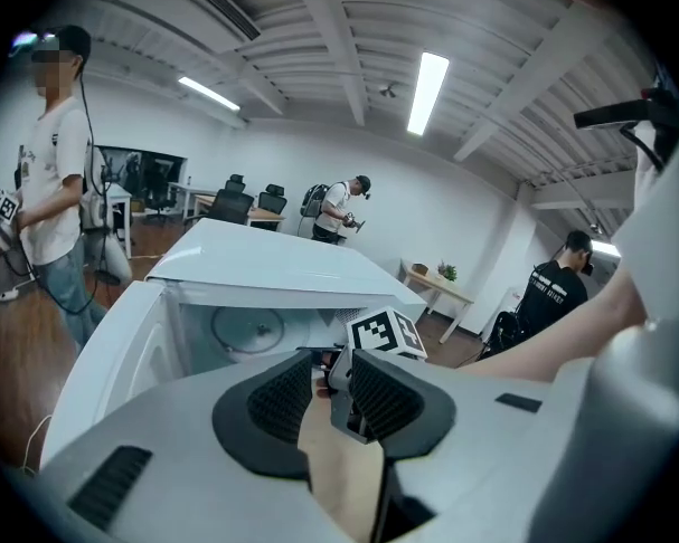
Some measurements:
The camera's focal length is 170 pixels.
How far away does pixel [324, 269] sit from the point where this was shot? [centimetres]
29.5 centimetres
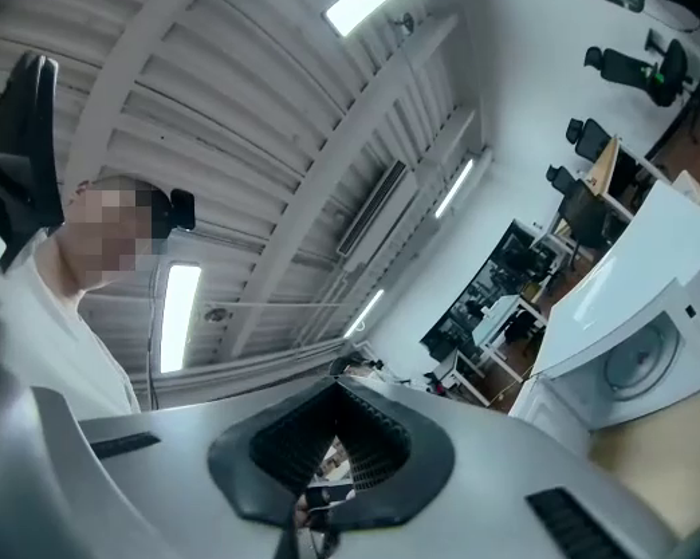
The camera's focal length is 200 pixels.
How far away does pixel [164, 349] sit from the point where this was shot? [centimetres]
119.3 centimetres
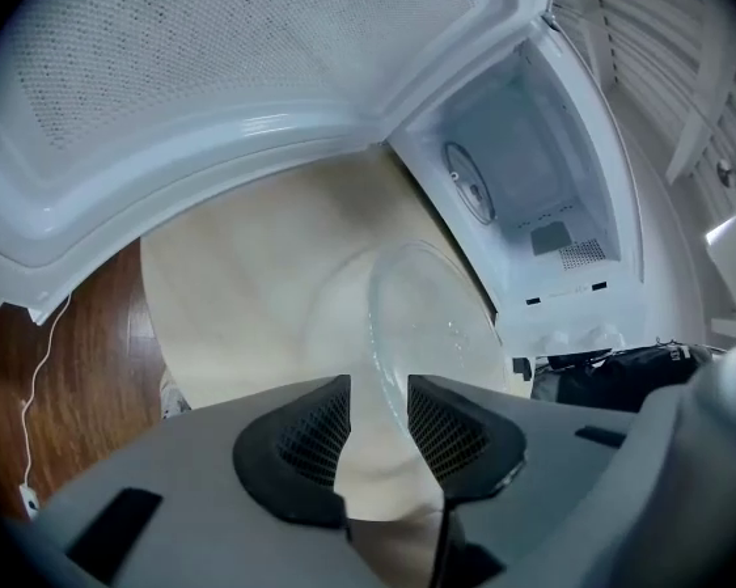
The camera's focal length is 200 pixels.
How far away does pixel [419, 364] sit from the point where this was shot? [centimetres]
20.2 centimetres
